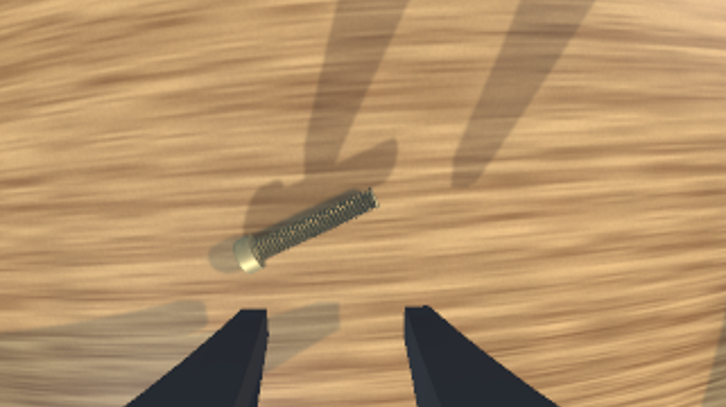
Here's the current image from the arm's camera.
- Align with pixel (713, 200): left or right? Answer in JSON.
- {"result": "right"}
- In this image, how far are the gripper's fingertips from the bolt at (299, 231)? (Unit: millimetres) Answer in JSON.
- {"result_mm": 20}
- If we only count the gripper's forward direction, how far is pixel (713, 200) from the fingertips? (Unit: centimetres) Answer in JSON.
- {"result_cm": 1.5}
